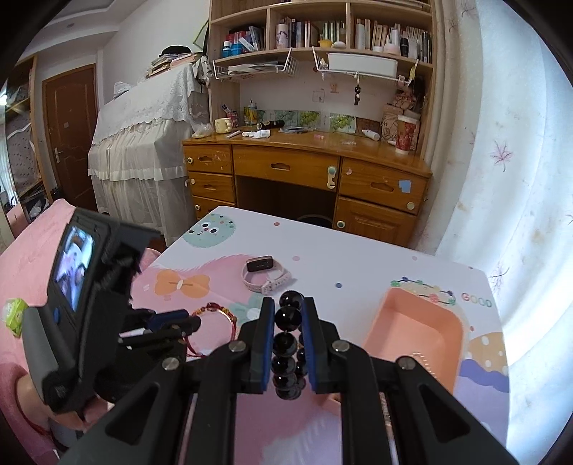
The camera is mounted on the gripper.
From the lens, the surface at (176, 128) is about 101 cm away.
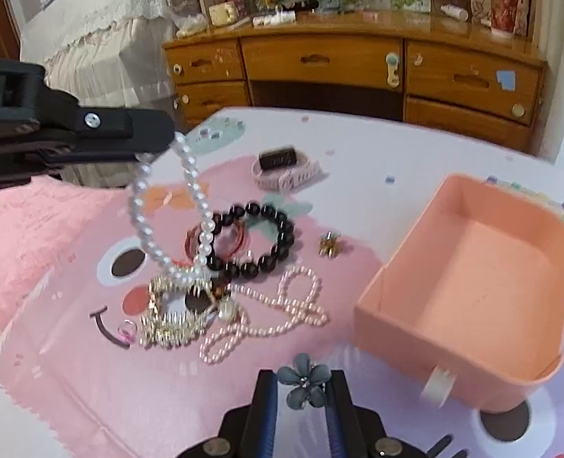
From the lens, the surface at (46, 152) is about 11 cm away.
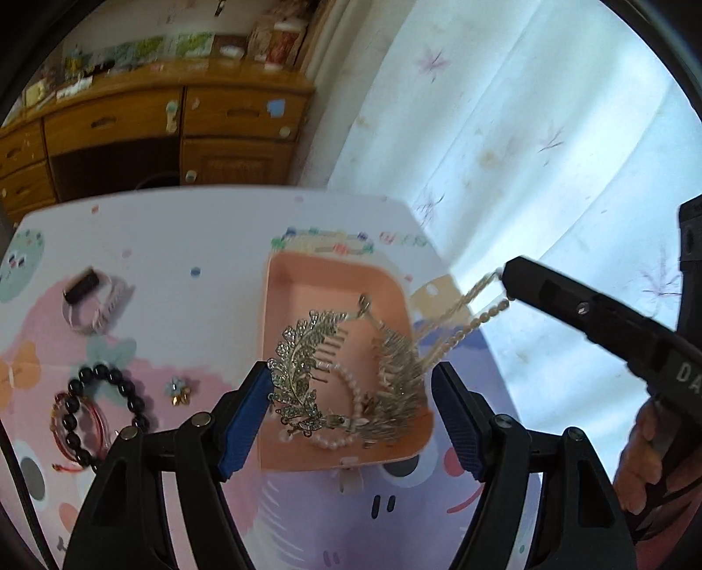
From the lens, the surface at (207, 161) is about 62 cm away.
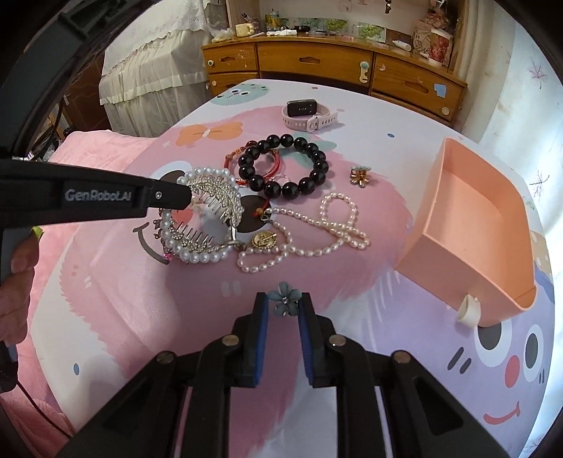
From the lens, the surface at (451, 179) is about 19 cm away.
